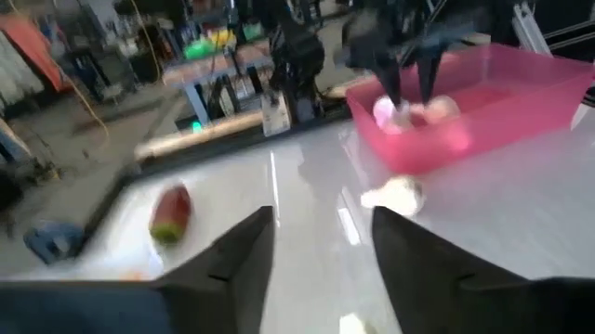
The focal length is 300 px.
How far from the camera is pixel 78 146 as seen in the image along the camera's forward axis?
362.9 cm

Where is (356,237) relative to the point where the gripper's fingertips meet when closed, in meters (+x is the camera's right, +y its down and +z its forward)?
(0.050, 0.052, 0.207)

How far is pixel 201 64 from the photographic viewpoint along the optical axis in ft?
4.768

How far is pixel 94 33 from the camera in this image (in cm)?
448.2

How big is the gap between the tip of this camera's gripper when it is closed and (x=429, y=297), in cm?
4.6

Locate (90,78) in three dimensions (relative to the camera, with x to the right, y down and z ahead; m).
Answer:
(-3.234, -1.415, 4.614)

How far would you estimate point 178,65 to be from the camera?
1539 millimetres

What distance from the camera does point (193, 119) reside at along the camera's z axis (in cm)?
186.2

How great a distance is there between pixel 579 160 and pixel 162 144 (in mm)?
683

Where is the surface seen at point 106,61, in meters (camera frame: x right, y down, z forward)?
(-3.029, -1.696, 4.677)

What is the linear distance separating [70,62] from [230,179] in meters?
5.359

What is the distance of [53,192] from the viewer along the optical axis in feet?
9.154

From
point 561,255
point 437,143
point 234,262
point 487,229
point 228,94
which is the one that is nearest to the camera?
point 234,262

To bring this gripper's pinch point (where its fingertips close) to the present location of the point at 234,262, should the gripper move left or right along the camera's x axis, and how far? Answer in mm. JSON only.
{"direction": "left", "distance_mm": 24}

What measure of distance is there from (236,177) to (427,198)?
0.925 ft

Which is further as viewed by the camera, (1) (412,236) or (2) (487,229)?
(2) (487,229)

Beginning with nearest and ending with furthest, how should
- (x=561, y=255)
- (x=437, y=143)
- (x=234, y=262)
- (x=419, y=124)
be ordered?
(x=234, y=262) < (x=561, y=255) < (x=437, y=143) < (x=419, y=124)

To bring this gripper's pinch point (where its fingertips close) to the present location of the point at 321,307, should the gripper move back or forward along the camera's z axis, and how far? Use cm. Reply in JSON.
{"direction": "forward", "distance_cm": 15.3}

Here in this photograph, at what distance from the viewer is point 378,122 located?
1.379 ft

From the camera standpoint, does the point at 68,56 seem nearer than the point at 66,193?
No

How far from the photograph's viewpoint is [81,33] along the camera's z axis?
14.407 ft

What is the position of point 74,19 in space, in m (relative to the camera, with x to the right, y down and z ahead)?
(-3.248, -2.168, 4.306)

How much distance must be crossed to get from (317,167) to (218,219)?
0.512 feet

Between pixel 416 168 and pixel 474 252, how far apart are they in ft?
0.406

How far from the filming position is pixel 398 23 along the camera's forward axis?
31.2 centimetres

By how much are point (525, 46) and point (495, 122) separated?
0.759 feet
